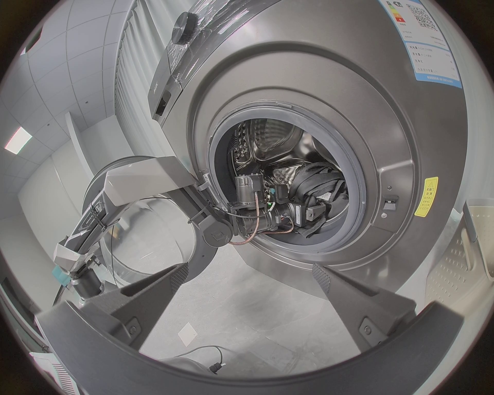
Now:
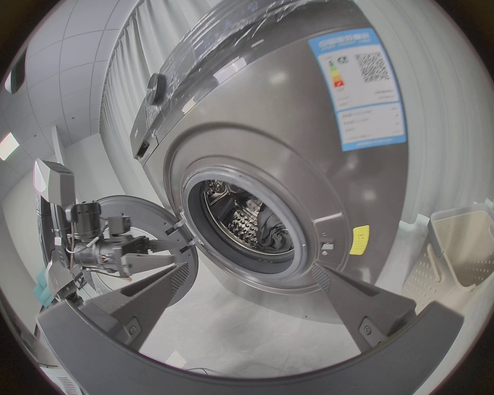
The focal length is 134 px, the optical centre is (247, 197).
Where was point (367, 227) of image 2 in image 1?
[437, 179]
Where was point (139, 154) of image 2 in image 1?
[158, 112]
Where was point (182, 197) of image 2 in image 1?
[208, 152]
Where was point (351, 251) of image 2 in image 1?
[416, 212]
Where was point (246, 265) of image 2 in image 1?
[276, 235]
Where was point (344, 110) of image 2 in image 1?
moved
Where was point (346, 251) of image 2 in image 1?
[409, 212]
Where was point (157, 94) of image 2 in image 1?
[185, 32]
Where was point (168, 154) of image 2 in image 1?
[194, 100]
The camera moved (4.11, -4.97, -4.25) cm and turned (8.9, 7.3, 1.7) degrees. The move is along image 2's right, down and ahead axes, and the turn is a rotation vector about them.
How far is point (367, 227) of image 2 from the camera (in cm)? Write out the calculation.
Match in image 1: (437, 179)
Lens distortion: too large to triangulate
Depth by eye ~ 12.8 cm
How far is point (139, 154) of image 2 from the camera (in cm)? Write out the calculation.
Match in image 1: (158, 112)
Lens distortion: too large to triangulate
Depth by eye ~ 33.4 cm
